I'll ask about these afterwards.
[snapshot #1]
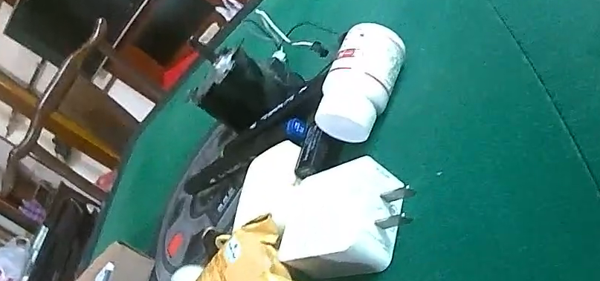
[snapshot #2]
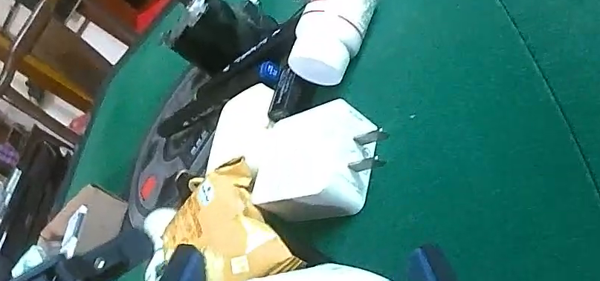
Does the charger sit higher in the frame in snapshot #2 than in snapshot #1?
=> yes
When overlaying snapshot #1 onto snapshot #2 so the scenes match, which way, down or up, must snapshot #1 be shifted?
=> up
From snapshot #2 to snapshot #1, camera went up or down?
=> up
